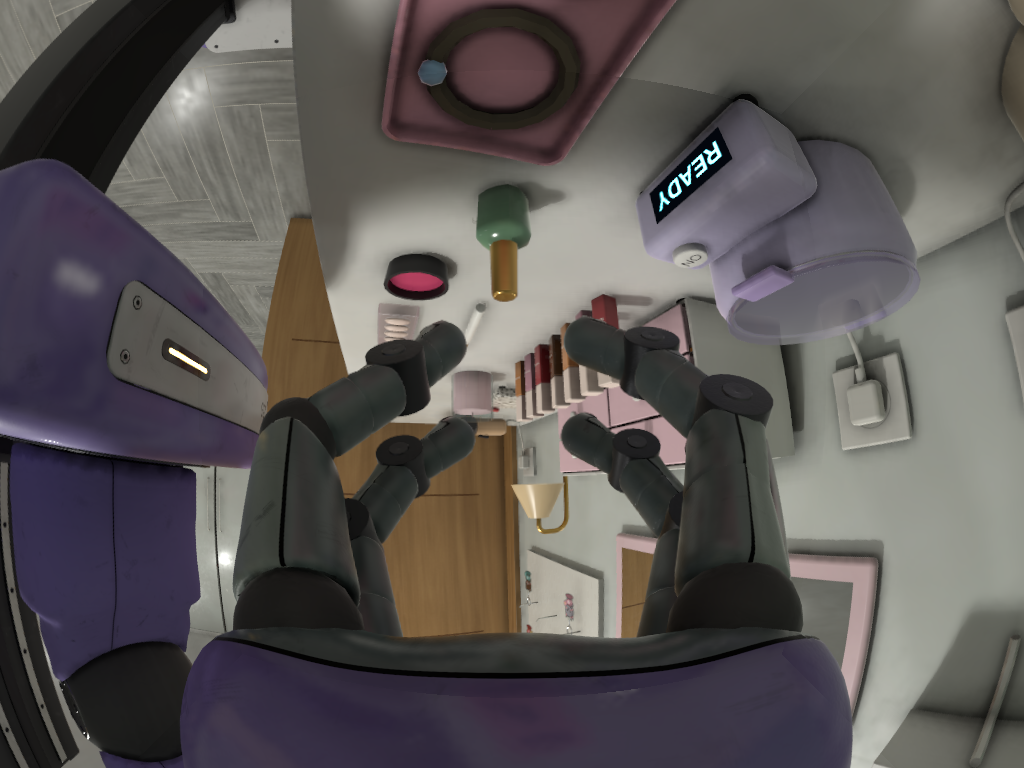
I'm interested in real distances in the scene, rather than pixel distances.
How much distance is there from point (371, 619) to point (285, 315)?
1387 millimetres

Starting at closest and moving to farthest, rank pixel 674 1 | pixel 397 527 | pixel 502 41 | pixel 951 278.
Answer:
1. pixel 674 1
2. pixel 502 41
3. pixel 951 278
4. pixel 397 527

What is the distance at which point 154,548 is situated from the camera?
0.14 m

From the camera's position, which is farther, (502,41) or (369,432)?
(502,41)

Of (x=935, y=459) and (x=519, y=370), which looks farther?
(x=519, y=370)

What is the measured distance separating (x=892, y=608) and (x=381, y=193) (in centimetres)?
56.8

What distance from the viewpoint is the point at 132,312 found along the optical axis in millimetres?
86

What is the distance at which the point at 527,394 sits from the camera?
1.719 ft

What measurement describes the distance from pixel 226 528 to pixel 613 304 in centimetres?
361.4

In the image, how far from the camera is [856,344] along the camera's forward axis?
0.954 ft

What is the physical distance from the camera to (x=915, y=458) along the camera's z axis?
0.23 meters

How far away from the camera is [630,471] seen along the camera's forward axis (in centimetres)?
11.6

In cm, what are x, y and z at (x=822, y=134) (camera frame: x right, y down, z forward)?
(16.9, -13.6, 14.0)

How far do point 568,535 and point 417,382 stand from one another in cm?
91.4

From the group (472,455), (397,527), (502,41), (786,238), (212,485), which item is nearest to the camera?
(502,41)

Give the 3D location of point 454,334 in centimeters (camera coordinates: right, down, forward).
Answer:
(-1.7, -1.5, 11.9)

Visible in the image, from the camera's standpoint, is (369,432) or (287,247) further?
(287,247)

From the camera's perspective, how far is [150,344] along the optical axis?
0.316 feet

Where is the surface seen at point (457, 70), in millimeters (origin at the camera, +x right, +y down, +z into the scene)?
(-23, -131, 130)

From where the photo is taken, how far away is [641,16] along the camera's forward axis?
99mm

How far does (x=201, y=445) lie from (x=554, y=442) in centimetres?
94.2

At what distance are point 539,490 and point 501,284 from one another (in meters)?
0.56

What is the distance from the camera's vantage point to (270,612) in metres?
0.04
